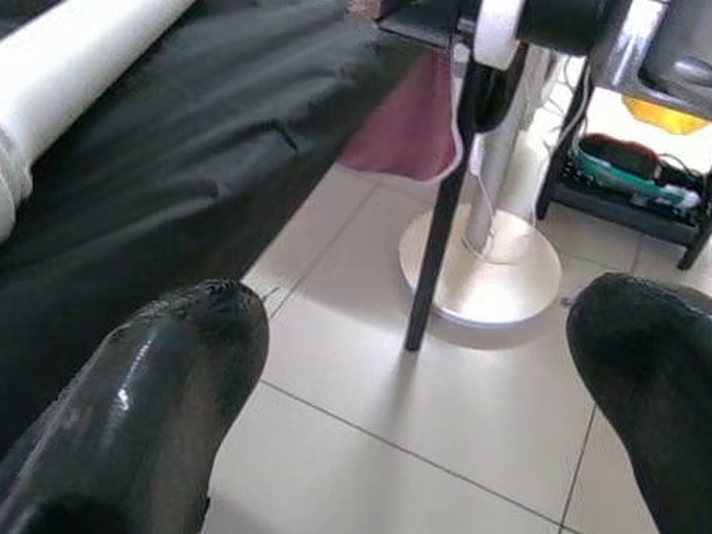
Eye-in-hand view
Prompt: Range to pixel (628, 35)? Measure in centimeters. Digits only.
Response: 13

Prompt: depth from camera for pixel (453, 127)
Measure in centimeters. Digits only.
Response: 68

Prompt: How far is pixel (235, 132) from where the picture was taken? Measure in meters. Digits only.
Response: 0.30

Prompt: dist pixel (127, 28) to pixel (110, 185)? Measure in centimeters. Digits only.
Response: 10

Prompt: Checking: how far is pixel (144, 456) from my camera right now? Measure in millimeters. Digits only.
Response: 62

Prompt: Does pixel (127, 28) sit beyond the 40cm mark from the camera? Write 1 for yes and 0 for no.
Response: 0

